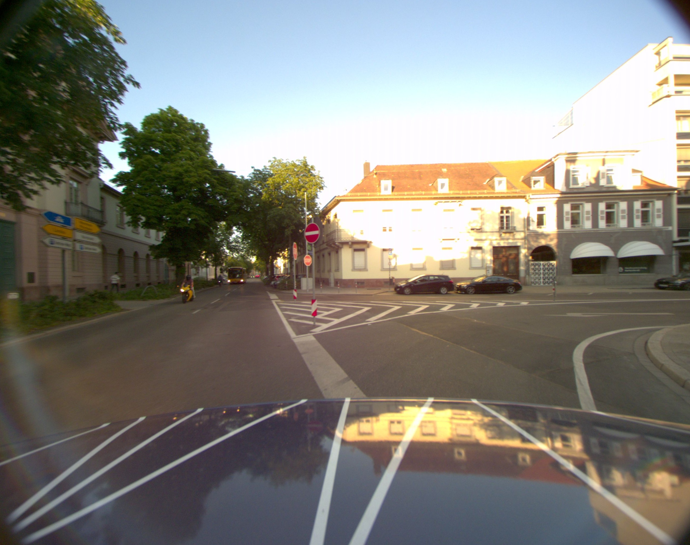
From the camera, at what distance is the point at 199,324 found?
847cm

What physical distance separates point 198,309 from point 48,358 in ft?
23.6

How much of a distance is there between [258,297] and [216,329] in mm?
11241

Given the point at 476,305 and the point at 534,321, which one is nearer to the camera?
the point at 534,321

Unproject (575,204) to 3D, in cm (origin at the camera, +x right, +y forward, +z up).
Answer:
(2086, 2194, 610)

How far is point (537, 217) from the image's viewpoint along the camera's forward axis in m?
22.0

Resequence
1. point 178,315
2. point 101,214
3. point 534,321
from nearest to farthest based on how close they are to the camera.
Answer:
point 534,321 < point 178,315 < point 101,214

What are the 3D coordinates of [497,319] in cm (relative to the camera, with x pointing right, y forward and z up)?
(551, 876, -170)

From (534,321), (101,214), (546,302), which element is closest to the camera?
(534,321)

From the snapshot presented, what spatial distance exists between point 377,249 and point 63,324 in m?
19.5

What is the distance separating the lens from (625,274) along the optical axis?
2156cm

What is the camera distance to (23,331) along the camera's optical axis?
7145 millimetres

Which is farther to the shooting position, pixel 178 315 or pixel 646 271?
pixel 646 271

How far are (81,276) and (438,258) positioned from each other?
28.3m

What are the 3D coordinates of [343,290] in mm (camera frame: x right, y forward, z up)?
(-132, 21306, -1614)

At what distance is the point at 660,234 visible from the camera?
70.4 ft

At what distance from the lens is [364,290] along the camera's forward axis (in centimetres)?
2170

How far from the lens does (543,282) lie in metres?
22.2

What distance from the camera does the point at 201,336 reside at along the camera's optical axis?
22.1 feet

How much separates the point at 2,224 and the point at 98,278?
7.31m

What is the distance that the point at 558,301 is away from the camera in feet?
44.7

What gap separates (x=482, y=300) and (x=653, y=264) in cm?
2036

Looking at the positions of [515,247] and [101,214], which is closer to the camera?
[101,214]
